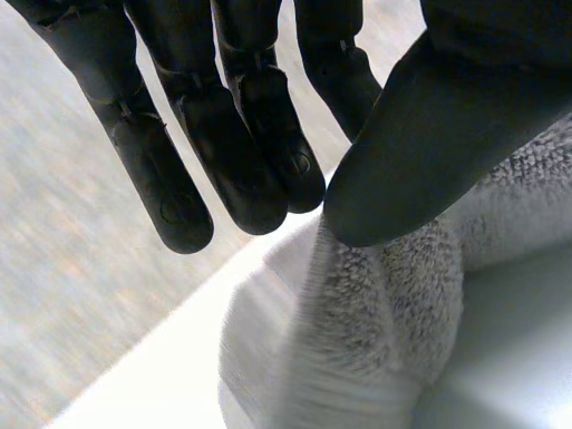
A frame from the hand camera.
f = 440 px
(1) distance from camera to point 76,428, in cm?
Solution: 52.3 cm
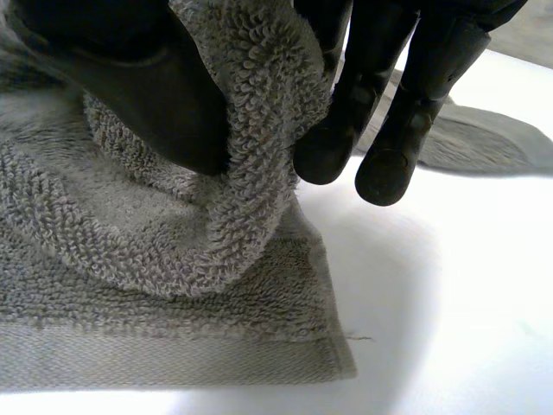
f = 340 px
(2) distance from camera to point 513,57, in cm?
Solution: 58.6 cm
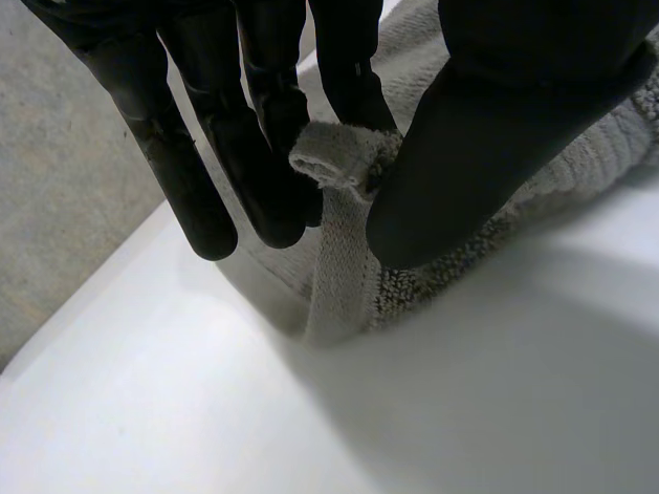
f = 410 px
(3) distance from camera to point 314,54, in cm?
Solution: 64.2 cm
